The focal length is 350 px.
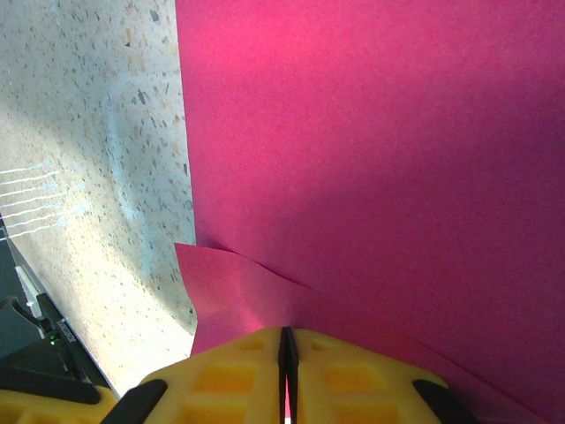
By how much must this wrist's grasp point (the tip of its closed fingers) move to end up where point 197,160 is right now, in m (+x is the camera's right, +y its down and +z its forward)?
(-0.026, -0.050, 0.005)

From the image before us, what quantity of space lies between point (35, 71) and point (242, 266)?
0.176 metres

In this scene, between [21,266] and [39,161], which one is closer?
[39,161]

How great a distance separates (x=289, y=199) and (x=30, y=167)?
28.1 cm

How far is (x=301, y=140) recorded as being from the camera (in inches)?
2.78

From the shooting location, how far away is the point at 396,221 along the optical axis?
6.1cm

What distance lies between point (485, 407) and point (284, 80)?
0.071m

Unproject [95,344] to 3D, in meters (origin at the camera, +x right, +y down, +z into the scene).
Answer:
(-0.167, 0.115, 0.304)

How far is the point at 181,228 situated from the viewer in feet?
0.395

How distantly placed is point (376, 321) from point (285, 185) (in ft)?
0.114

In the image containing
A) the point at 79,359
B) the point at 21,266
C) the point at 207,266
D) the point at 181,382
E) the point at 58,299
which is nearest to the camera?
the point at 181,382

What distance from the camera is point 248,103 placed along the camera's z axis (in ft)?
0.255

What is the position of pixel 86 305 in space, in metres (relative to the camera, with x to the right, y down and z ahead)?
(-0.161, 0.073, 0.279)

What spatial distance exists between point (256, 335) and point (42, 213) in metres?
0.289

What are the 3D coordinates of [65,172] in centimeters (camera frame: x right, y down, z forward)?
(-12.8, -2.5, 20.2)

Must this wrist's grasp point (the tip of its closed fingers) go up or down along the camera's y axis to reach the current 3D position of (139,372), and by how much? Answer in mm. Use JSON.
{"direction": "down", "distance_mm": 67}

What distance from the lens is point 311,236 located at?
77 millimetres

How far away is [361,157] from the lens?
0.205 ft

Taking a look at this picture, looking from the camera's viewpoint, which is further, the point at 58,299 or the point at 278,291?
the point at 58,299

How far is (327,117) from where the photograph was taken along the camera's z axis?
2.54 inches

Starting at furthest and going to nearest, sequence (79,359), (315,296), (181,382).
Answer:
(79,359) → (315,296) → (181,382)

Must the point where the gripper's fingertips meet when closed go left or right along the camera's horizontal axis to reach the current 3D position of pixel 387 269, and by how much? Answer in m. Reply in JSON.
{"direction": "right", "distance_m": 0.018}

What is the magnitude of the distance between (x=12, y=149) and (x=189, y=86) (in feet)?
0.977

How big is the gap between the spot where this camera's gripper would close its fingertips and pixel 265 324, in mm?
10

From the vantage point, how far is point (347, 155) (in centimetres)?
6.4

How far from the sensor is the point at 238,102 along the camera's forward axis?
0.080 meters
